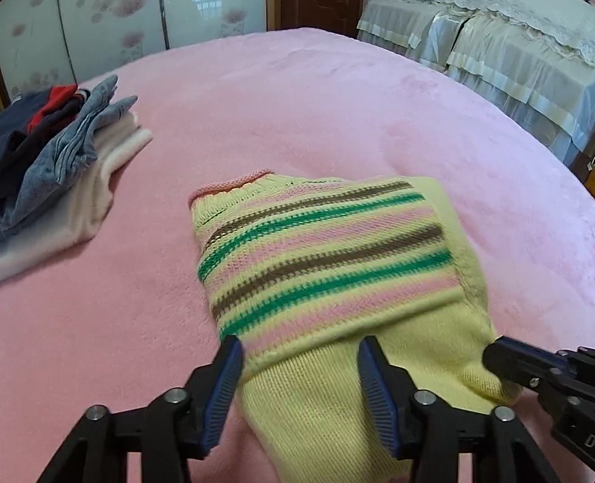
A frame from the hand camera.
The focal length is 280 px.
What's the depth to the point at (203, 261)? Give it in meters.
The point at (203, 261) sits about 0.160 m away.
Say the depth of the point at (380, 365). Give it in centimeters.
9.3 cm from the camera.
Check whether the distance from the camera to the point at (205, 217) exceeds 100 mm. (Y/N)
Y
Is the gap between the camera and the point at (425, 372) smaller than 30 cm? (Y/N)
Y
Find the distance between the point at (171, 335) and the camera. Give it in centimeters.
Depth: 16.3 cm.
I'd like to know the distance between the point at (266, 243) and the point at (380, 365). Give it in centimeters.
Looks like 8.3 cm.
